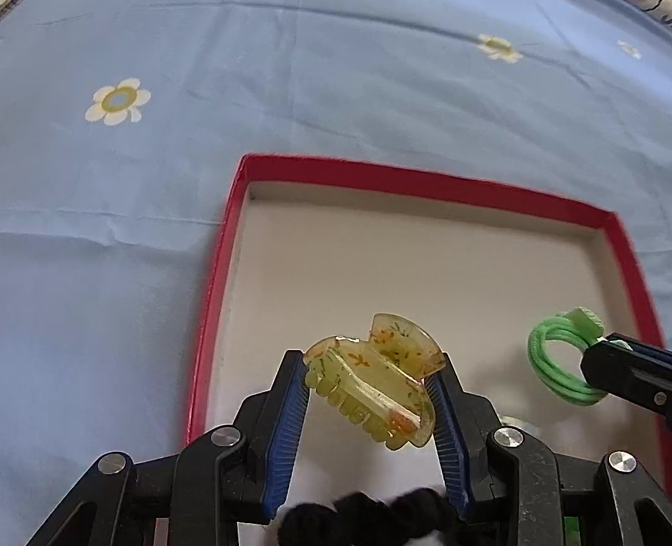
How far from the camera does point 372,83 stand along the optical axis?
0.242 meters

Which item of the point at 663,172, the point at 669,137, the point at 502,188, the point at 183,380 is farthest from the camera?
the point at 669,137

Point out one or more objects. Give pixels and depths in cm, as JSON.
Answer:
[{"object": "blue flowered sheet", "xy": [320, 55], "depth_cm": 25.0}, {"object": "shallow red-rimmed tray", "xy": [631, 259], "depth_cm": 17.3}]

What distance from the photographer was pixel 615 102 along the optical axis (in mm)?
294

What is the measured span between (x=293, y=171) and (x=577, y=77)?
0.319 metres

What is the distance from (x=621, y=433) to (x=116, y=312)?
24.7 centimetres

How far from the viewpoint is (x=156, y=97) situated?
8.41 inches

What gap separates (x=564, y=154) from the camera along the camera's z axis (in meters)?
0.240

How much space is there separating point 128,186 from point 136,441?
0.125m

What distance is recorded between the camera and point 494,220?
0.197 metres

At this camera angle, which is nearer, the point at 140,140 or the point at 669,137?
the point at 140,140

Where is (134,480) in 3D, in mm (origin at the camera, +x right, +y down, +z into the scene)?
(-44, 44, 68)

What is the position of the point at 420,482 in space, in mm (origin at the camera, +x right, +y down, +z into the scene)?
(31, 81, 134)

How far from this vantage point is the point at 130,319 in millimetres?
150

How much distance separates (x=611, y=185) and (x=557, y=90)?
0.350 feet

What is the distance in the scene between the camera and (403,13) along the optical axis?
299 mm

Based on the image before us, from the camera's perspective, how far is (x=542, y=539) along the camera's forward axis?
4.8 cm

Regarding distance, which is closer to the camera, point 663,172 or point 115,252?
point 115,252
